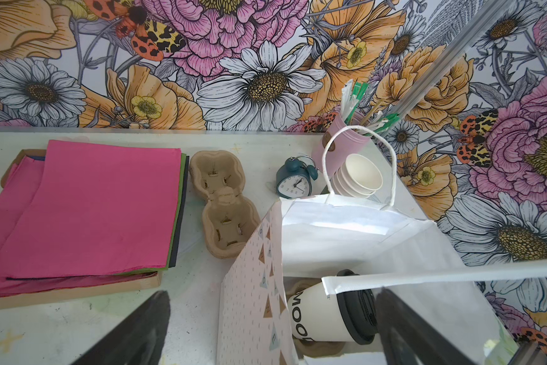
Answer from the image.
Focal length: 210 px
Raising the minimum range of a depth filter until one of the coffee cup at (329, 317) or the teal alarm clock at (295, 174) is dropped, which goes first?
[A] the teal alarm clock
[B] the coffee cup
B
Should a hand pushing the coffee cup at (329, 317) toward the gripper rest on its left side, camera's view?
[A] yes
[B] no
B
